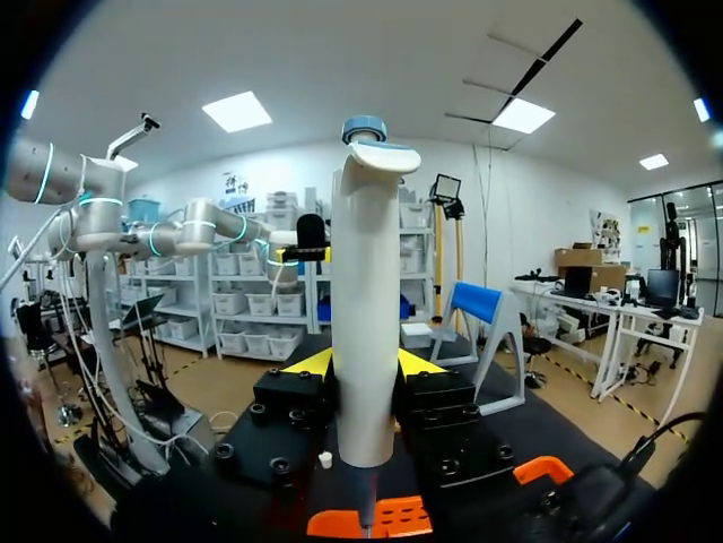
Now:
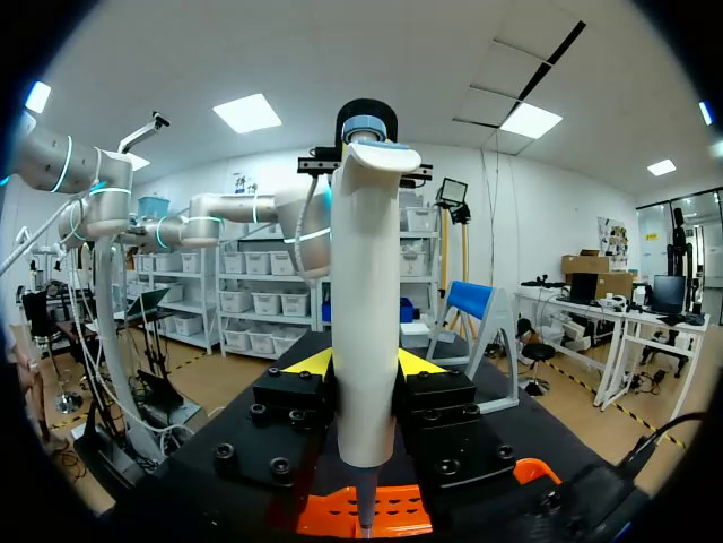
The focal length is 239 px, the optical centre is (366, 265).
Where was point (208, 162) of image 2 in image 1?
[198, 162]
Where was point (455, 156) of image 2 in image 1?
[448, 152]
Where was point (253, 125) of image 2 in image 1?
[243, 123]
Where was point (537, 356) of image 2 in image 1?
[533, 350]
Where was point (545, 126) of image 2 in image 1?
[537, 121]
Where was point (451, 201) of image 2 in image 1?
[444, 197]
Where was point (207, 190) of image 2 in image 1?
[199, 192]
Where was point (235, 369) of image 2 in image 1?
[233, 372]
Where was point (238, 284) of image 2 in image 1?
[232, 285]
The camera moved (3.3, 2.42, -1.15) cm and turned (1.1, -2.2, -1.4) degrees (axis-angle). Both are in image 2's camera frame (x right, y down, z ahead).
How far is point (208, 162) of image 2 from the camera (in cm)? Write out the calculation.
Match in image 1: (198, 162)
Lens distortion: too large to triangulate
Depth ≈ 285.5 cm
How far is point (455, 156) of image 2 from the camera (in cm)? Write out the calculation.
Match in image 1: (448, 152)
Lens distortion: too large to triangulate
Depth ≈ 271.8 cm
